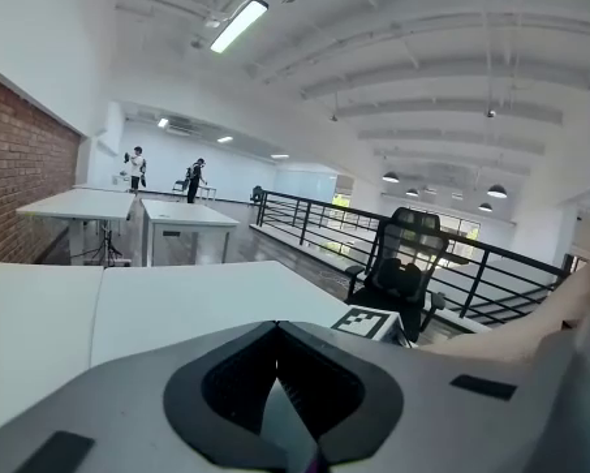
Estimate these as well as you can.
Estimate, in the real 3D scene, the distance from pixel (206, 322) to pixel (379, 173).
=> Around 7.12 m, point to point.
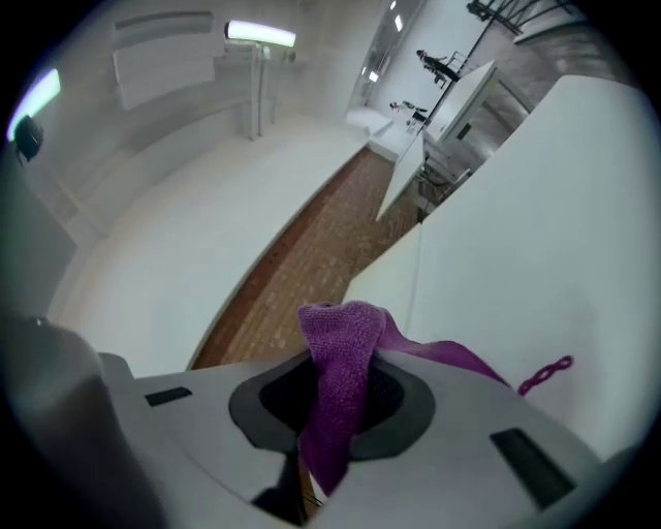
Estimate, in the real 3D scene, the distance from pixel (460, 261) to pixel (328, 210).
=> Around 1.54 m, point to point.
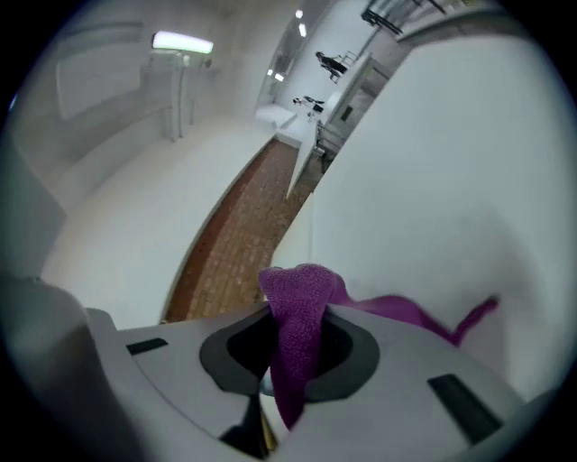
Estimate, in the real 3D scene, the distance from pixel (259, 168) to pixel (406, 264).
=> Around 2.26 m, point to point.
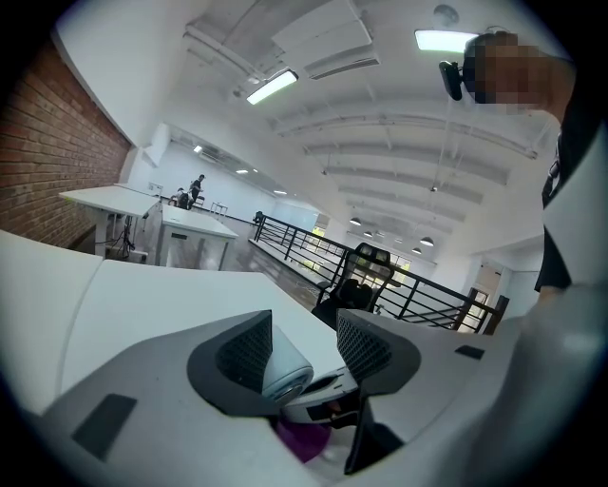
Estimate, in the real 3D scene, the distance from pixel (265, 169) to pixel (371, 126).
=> Around 2.82 m, point to point.
